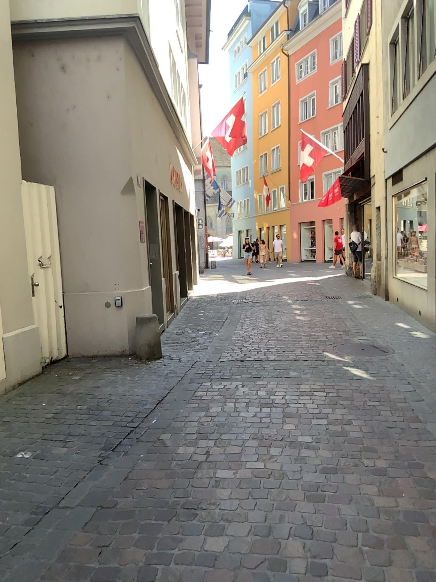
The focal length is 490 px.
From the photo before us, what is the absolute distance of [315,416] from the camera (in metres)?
3.82

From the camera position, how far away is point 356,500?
2.56 m

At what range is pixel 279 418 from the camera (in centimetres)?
379

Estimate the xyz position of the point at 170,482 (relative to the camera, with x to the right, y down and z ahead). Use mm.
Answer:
(-284, 1127, 2840)

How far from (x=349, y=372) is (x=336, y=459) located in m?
2.00

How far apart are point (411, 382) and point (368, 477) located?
6.76ft

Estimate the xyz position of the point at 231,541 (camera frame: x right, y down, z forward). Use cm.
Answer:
(6, 116, 223)

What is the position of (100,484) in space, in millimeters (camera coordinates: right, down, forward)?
(-703, 1151, 2867)

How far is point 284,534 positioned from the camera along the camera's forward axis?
7.46 ft

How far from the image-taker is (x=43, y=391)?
4703mm

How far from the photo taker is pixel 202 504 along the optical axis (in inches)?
101

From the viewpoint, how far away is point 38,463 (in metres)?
3.16

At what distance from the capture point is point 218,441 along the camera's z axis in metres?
3.39

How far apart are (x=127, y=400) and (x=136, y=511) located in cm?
190

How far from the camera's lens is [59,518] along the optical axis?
2.53 metres
